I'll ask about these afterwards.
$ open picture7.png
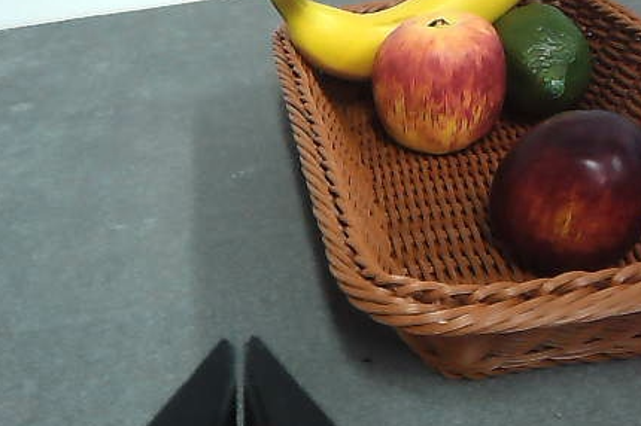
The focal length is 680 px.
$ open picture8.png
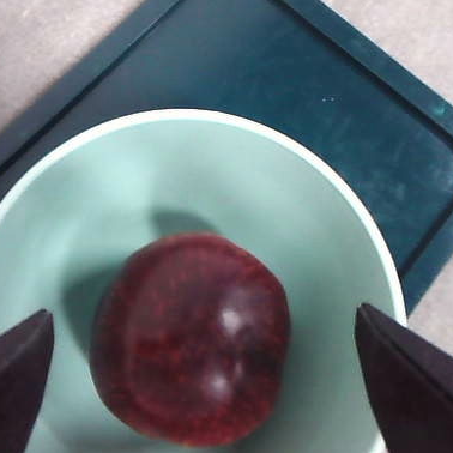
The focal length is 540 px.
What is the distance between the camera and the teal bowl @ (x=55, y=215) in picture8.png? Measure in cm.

18.4 centimetres

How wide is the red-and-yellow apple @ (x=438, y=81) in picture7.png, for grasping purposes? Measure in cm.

6.7 centimetres

